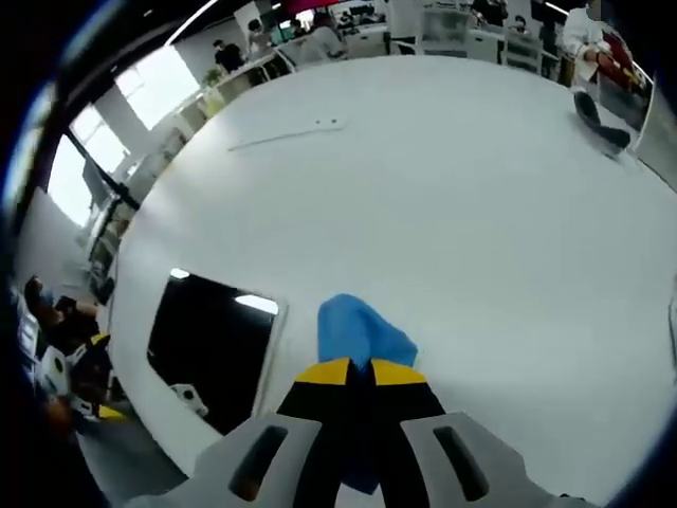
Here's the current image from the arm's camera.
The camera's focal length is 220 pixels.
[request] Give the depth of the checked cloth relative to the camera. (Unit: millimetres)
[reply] No checked cloth in view.
